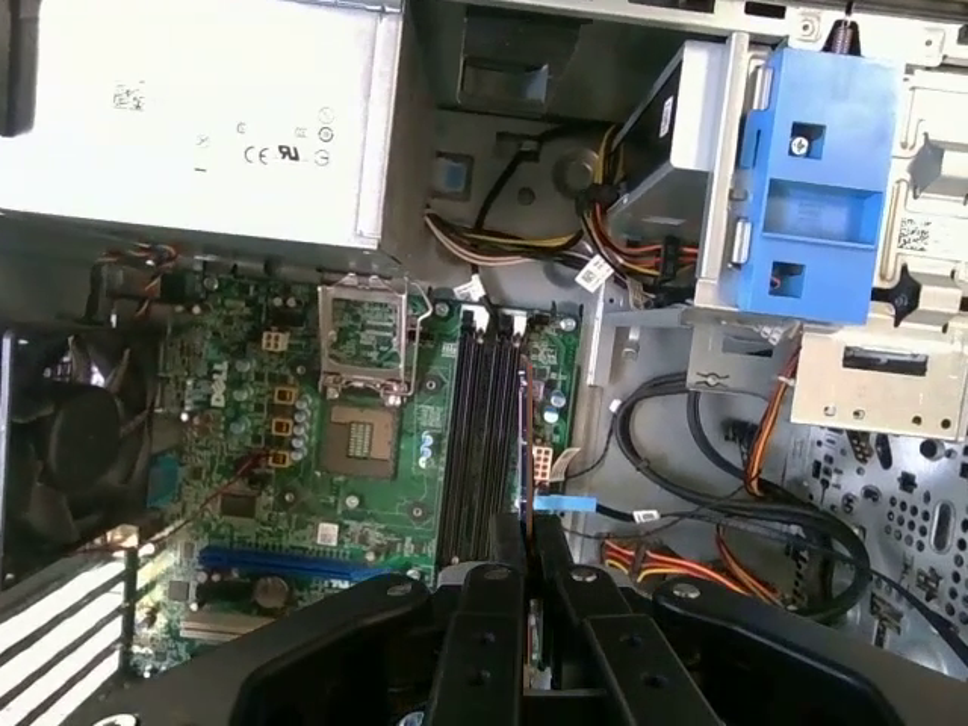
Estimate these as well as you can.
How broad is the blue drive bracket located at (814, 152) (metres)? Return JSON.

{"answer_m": 0.045}

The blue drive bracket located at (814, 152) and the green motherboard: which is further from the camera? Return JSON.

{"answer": "green motherboard"}

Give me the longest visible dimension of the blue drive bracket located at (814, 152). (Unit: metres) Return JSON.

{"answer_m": 0.082}

